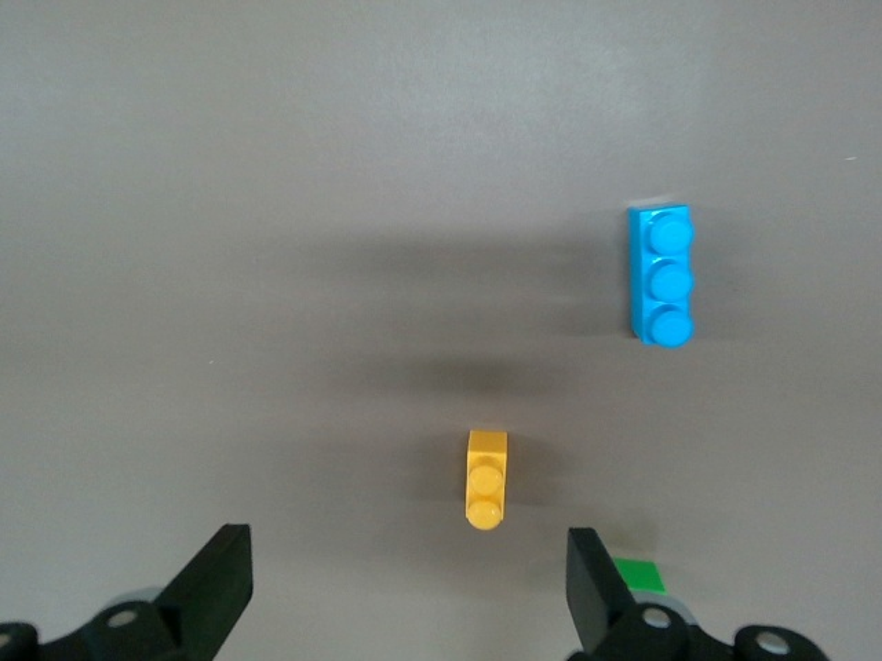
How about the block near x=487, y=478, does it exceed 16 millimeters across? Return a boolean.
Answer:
True
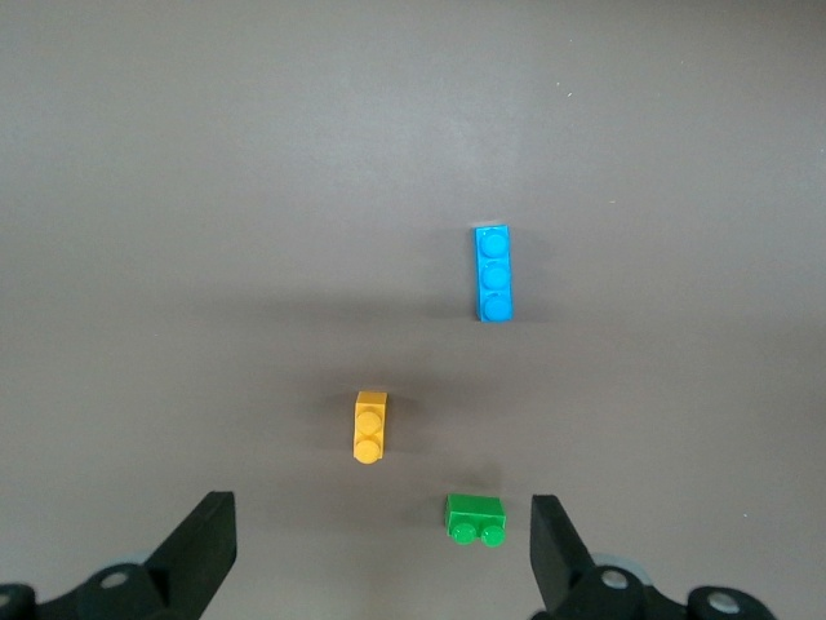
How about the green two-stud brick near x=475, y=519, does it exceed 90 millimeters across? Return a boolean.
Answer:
False
